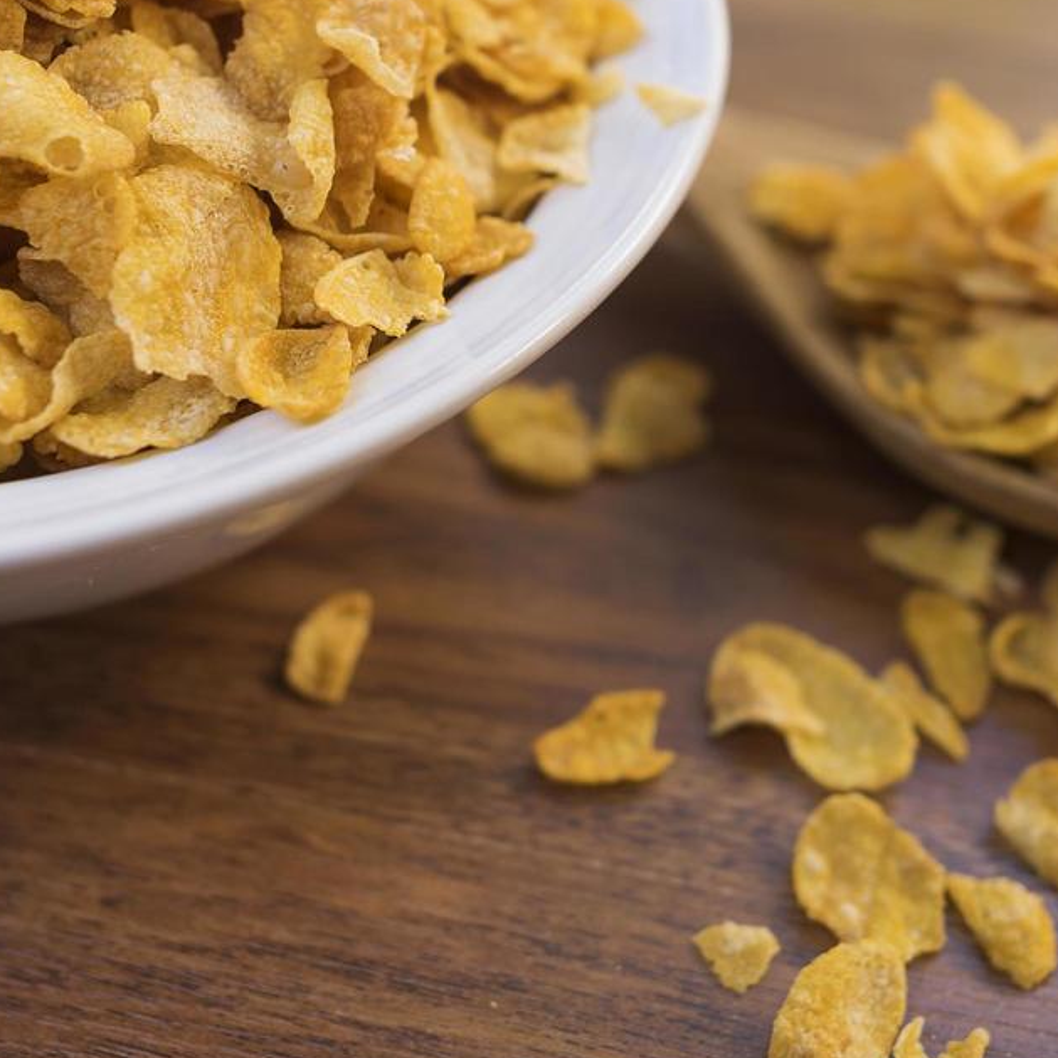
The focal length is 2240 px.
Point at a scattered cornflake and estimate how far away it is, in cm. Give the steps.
Pixel: (811, 707)
Opposite edges: (715, 650), (910, 769)
Size in pixels = √((910 − 715)² + (769 − 650)²) = 228 px
Actual size ≈ 2.6 cm
Distance from the camera = focal length × actual size / size in pixels = 2240 × 2.6 / 228 = 25.5 cm
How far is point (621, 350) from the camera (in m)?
0.302
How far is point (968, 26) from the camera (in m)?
0.365
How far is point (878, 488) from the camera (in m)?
0.284
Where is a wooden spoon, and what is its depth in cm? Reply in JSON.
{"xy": [883, 426], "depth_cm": 27.6}
